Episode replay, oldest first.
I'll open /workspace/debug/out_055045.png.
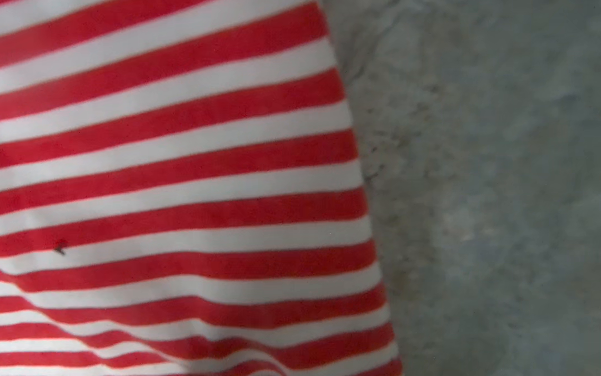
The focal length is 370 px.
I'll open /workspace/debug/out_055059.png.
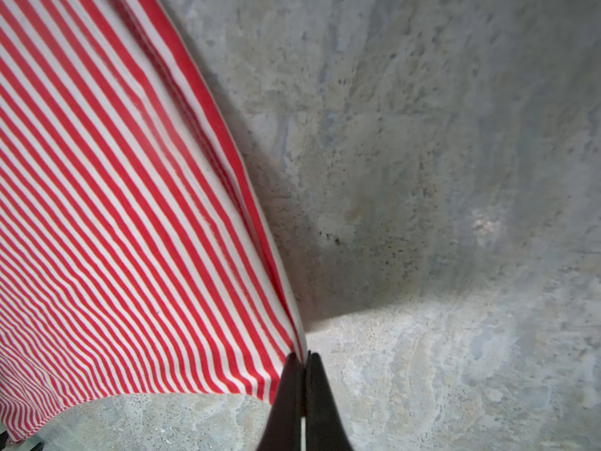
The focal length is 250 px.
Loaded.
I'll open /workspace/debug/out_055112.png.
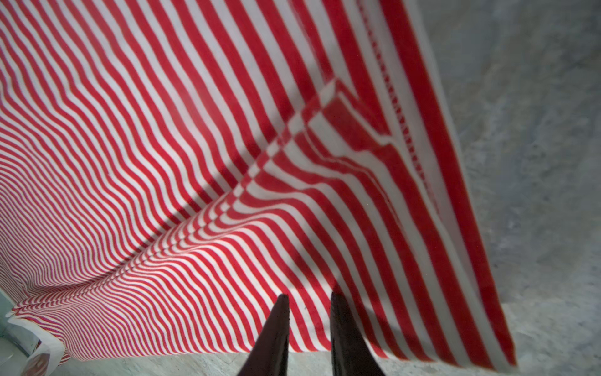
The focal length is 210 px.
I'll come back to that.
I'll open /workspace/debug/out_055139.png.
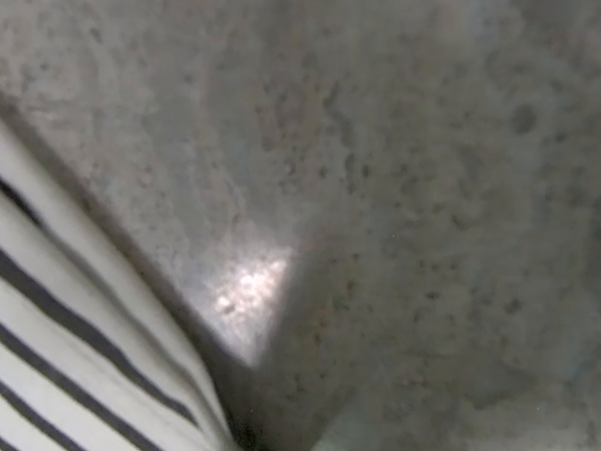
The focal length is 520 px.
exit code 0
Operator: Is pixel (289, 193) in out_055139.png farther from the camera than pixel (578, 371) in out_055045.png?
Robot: No.
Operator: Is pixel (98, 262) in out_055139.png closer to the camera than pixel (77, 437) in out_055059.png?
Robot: Yes.
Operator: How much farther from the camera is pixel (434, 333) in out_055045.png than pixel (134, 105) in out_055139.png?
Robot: 2.2 cm.
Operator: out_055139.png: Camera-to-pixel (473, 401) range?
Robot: 8.0 cm.
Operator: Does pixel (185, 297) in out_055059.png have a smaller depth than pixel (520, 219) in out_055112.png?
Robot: No.
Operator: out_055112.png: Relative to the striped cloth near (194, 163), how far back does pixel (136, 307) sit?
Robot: 7.6 cm.
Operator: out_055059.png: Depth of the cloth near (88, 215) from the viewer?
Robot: 11.3 cm.
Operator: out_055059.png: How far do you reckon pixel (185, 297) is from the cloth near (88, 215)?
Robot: 5.5 cm.
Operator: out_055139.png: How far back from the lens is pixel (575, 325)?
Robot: 6.9 cm.
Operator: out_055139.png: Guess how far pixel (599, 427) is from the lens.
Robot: 7.7 cm.
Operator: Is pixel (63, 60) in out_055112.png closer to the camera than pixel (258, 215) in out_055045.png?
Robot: No.
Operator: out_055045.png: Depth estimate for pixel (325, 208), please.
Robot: 7.3 cm.
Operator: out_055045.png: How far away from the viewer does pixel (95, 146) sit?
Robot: 6.7 cm.
